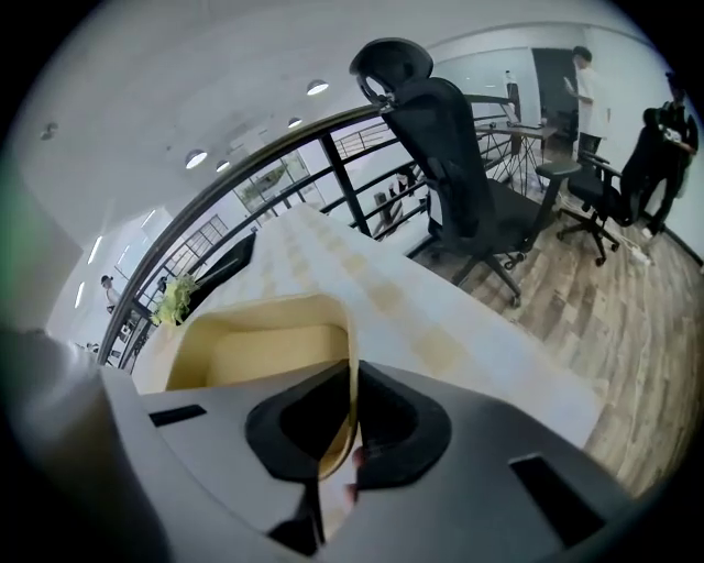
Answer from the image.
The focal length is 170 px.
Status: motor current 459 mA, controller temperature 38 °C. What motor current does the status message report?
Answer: 459 mA
Nearer to camera: the black office chair at (x=462, y=166), or the point at (x=484, y=320)?
Answer: The point at (x=484, y=320) is closest.
How far away does the point at (x=332, y=166) sit from the point where this was shot? I need it in inches.
Answer: About 29.8 inches from the camera.
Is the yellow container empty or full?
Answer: It looks empty.
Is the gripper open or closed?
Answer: It is closed on the rim of the yellow container.
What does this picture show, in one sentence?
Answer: A fisheye view from a gripper holding the edge of a yellow container over a checked tabletop, with black office chairs, a railing and a few people in the background.
